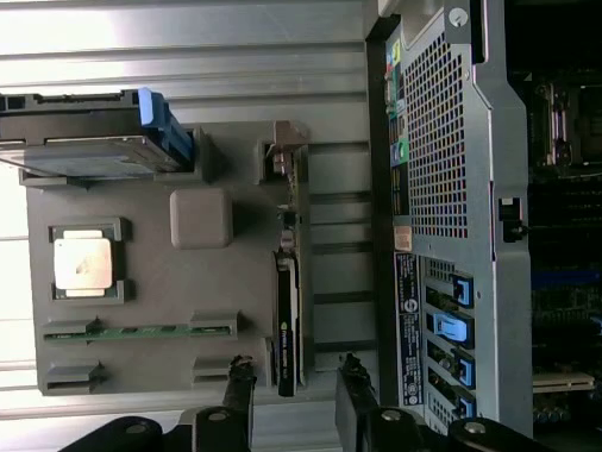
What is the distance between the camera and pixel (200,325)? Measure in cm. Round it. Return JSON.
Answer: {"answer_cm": 34}
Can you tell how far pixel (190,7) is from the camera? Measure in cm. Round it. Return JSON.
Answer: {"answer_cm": 37}
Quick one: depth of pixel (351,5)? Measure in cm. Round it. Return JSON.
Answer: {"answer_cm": 38}
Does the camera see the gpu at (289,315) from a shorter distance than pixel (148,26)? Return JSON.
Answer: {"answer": true}
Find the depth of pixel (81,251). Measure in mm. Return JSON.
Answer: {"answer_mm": 338}
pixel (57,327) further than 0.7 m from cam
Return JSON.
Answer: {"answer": false}
